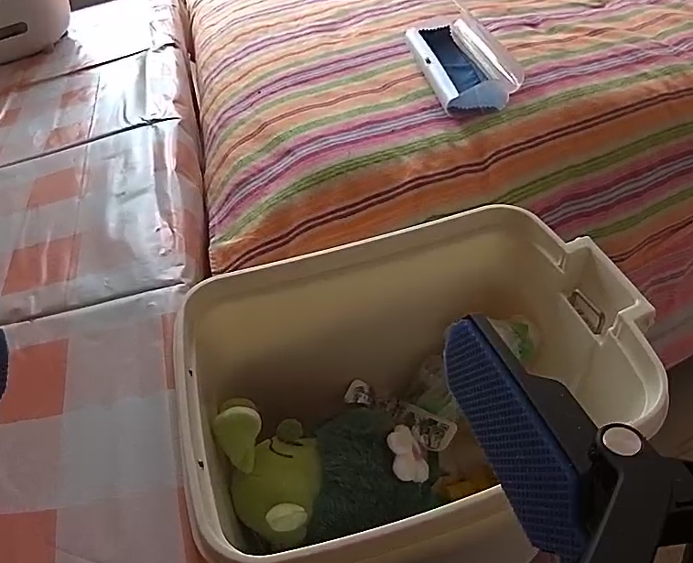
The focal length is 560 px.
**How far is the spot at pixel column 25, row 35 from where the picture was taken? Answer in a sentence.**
The picture puts the spot at pixel column 25, row 35 at a depth of 28 in.

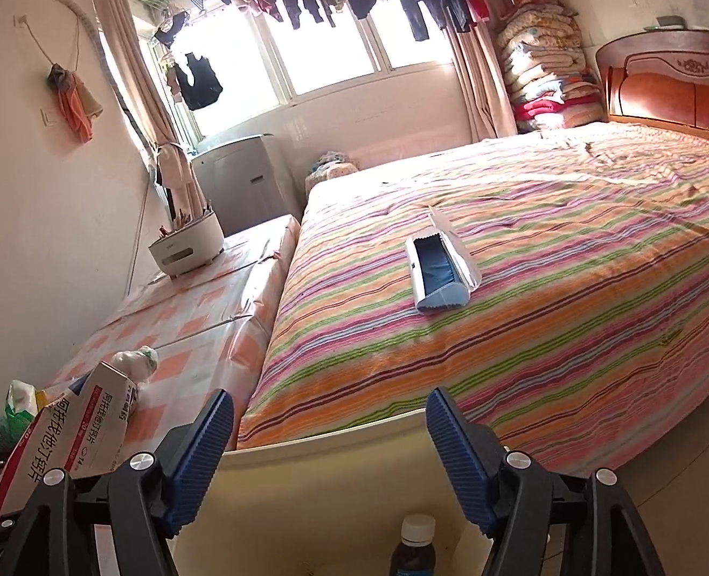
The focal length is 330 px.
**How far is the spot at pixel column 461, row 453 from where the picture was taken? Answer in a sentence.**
The picture puts the spot at pixel column 461, row 453 at a depth of 3 in.

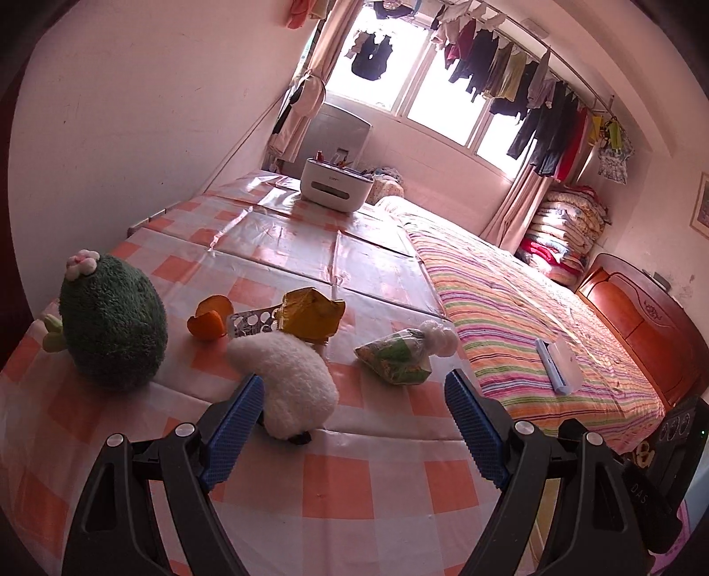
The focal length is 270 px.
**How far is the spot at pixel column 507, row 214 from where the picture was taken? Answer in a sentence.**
The picture puts the spot at pixel column 507, row 214 at a depth of 97 in.

